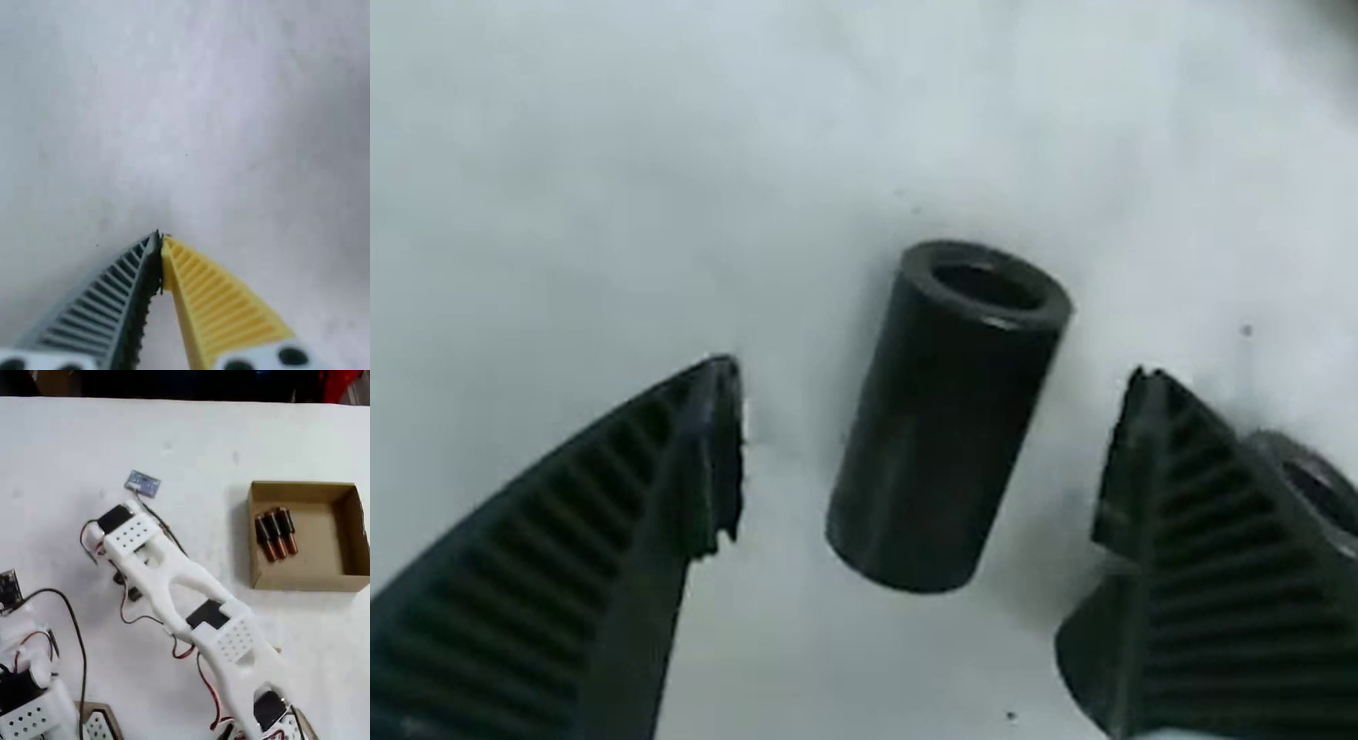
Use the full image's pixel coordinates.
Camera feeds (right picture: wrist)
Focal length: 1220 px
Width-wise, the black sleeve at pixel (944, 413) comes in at 2.0 cm.
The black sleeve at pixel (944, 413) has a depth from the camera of 13.9 cm.
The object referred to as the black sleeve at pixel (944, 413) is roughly 4.3 cm long.
